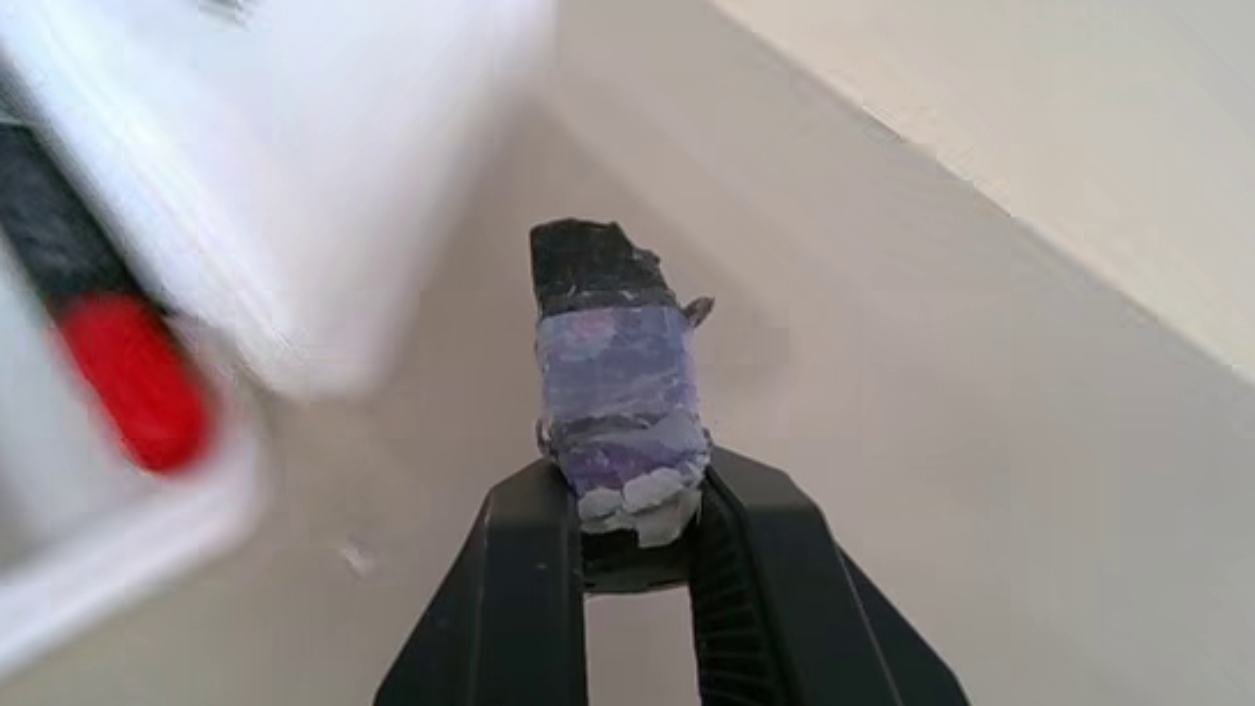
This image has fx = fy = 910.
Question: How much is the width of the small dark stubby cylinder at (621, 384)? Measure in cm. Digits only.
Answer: 1.5

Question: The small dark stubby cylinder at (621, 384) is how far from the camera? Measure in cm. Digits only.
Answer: 8.9

